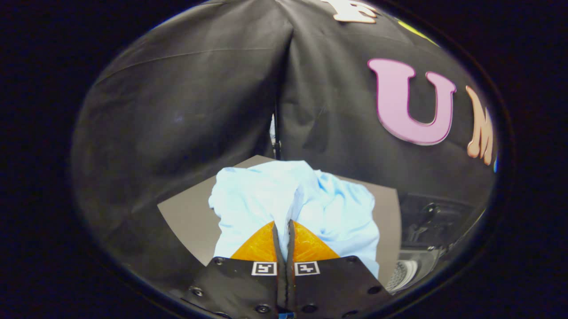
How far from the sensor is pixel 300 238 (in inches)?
4.01

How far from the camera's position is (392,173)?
1.342ft

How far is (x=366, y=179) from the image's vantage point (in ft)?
1.567

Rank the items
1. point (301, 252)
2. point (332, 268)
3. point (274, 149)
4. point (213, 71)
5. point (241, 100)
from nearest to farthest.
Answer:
point (332, 268), point (301, 252), point (213, 71), point (241, 100), point (274, 149)

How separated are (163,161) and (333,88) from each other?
57.1 cm

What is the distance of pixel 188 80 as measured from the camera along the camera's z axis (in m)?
0.248

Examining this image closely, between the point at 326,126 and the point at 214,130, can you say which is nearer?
the point at 214,130

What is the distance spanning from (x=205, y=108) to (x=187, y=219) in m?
0.320

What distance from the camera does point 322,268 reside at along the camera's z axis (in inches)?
2.24

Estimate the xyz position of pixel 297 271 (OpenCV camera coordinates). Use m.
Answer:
(0.006, 0.063, 0.056)

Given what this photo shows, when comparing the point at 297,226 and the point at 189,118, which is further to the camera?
the point at 189,118

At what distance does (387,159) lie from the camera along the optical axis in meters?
0.404

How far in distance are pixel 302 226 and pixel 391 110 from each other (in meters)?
0.452

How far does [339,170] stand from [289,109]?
0.327 m

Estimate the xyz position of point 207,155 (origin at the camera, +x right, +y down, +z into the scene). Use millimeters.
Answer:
(-230, -33, 375)

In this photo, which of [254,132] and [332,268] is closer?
[332,268]

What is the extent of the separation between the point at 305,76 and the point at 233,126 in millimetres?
330

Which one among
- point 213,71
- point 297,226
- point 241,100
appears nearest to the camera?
point 297,226

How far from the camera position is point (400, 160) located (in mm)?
377

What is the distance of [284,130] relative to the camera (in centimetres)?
55.1

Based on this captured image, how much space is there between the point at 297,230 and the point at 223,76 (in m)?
0.454

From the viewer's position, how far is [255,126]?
472 millimetres

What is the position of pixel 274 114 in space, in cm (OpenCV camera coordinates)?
(-4.6, -22.1, 52.4)
